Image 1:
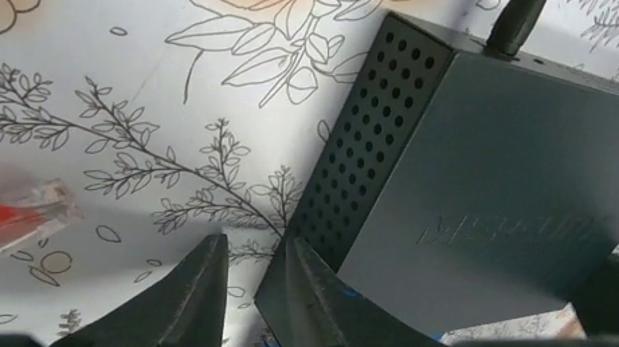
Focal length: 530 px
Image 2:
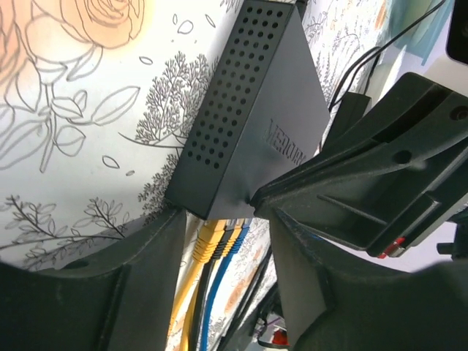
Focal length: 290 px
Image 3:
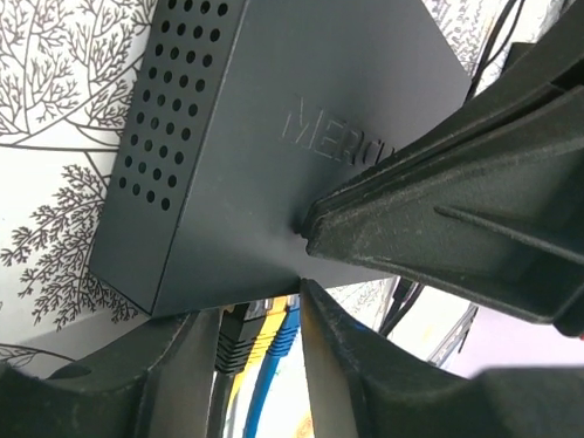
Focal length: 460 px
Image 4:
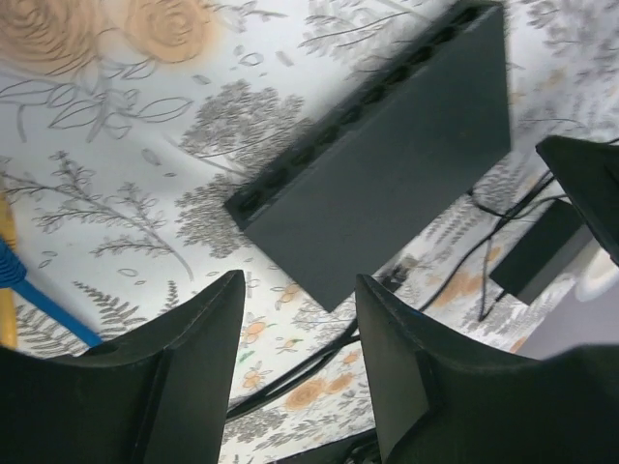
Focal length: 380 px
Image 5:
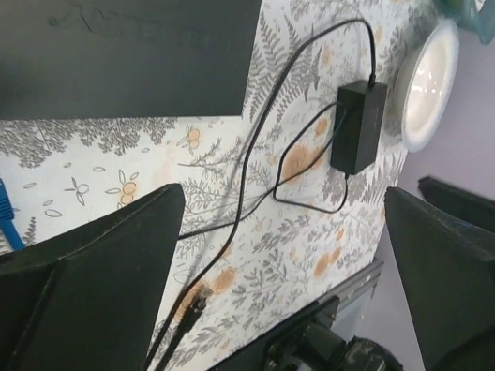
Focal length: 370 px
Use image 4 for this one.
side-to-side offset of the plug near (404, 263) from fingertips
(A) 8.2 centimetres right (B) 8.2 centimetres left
A
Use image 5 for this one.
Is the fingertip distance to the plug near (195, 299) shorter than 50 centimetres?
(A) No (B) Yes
B
